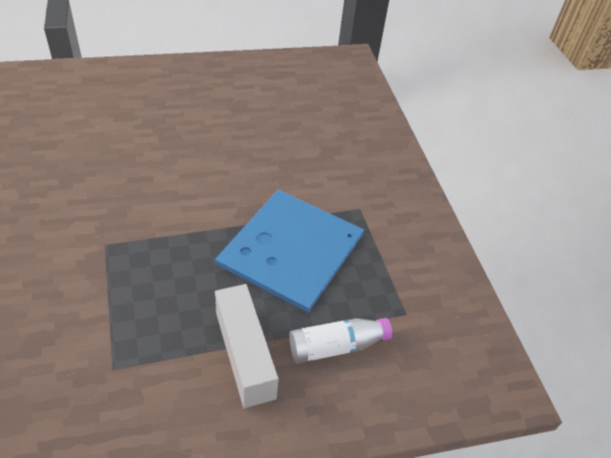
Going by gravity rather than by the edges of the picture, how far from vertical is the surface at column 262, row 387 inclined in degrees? 1°
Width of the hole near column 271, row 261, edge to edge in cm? 1.7cm
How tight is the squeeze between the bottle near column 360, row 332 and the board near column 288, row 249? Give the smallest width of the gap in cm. 4.2cm
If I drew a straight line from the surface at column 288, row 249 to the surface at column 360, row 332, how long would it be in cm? 19.7cm
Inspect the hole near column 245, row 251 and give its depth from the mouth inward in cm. 0.6cm
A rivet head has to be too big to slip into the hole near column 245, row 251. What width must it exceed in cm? 1.8cm
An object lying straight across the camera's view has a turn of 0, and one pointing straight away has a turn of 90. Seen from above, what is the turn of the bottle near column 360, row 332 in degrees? 15°
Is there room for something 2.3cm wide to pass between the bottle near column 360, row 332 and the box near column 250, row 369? yes
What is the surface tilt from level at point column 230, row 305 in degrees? 0°
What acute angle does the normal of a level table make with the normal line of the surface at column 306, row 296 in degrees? 0°
